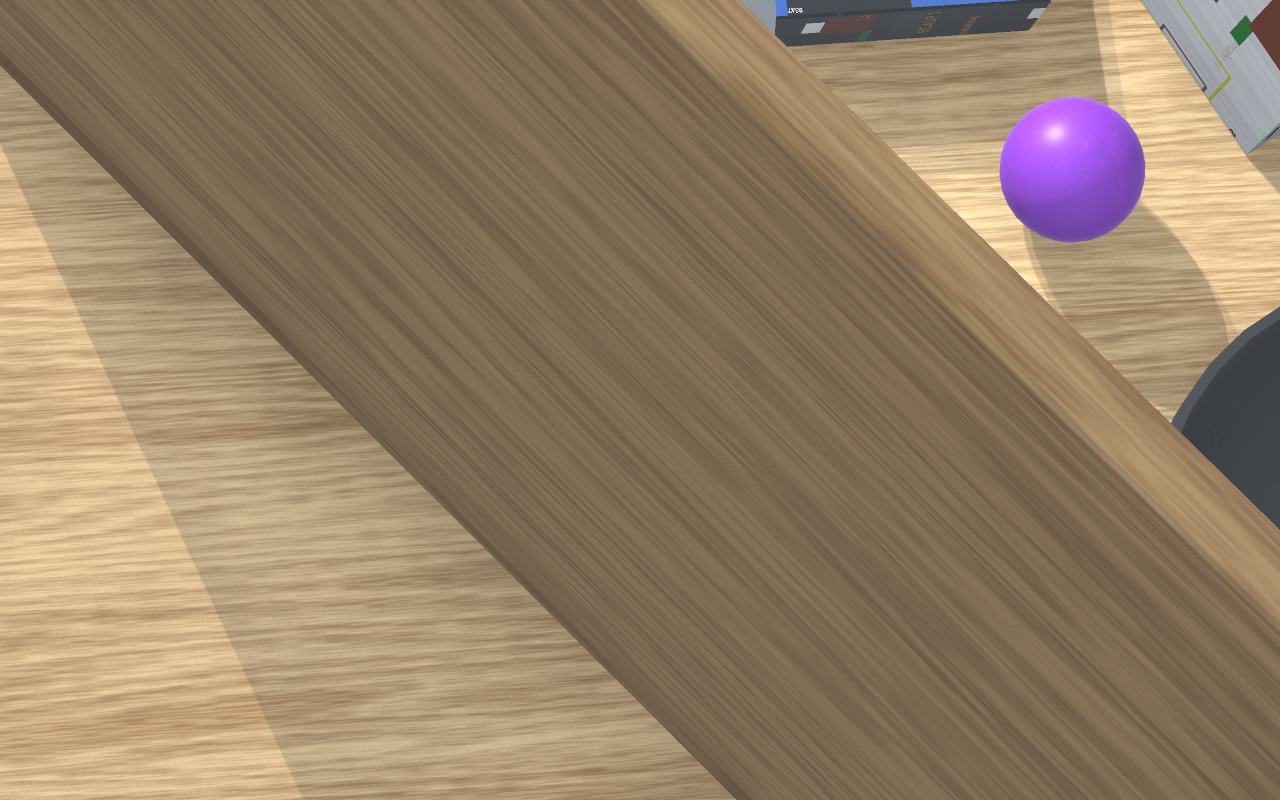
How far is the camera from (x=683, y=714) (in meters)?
1.06

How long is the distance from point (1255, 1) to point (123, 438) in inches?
13.69

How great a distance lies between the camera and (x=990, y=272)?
691 mm

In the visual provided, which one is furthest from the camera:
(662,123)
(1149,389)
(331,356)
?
(1149,389)

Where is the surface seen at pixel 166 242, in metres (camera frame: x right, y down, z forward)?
(-0.137, -0.045, 1.105)

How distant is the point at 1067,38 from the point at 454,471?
0.809 feet

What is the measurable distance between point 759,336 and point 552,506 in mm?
233

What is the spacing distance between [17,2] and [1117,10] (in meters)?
0.34

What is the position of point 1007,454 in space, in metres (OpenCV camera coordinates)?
(0.069, 0.010, 0.722)

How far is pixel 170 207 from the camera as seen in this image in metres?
1.08

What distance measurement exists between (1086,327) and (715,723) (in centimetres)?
18.6

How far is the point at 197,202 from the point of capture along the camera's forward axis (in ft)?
3.44

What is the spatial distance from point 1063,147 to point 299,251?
0.24 m

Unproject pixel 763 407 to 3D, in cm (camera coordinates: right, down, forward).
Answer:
(2.6, 0.2, 81.1)

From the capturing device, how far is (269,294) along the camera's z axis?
3.494 ft

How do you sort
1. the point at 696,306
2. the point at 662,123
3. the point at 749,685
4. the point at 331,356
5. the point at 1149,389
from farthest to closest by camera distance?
the point at 1149,389, the point at 331,356, the point at 749,685, the point at 696,306, the point at 662,123

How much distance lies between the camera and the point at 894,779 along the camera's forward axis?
0.95 m

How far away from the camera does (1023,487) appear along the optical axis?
0.73 m

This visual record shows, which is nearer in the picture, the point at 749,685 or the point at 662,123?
the point at 662,123

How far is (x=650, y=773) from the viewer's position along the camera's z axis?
1090 millimetres

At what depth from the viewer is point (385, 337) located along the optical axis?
3.295 ft

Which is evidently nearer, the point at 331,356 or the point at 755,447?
the point at 755,447
